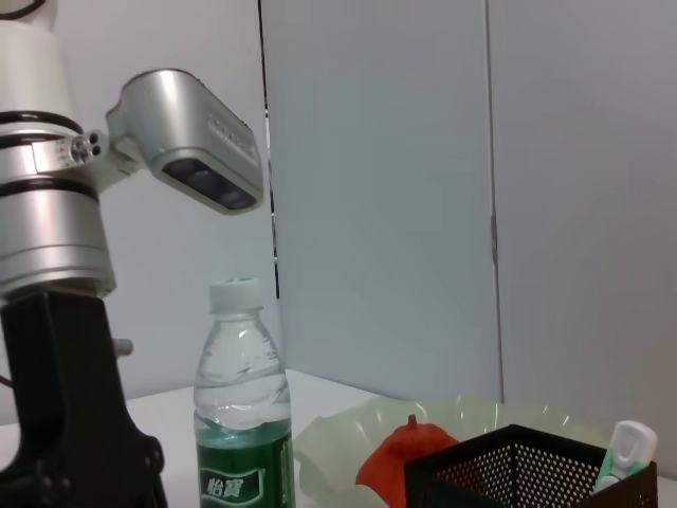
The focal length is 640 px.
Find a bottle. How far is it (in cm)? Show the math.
Pixel: (240, 394)
Edge pixels: (194, 396), (288, 392)
Size in pixels = sqrt((288 - 194)^2 + (396 - 392)^2) = 94 px
Real size: about 5.7 cm
Distance = focal length * real size / size in pixels = 640 * 5.7 / 94 = 38.8 cm
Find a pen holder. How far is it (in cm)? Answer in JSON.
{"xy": [515, 466], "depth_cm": 30.4}
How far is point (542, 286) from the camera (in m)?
0.59
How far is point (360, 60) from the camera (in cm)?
76.1
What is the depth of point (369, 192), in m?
0.77
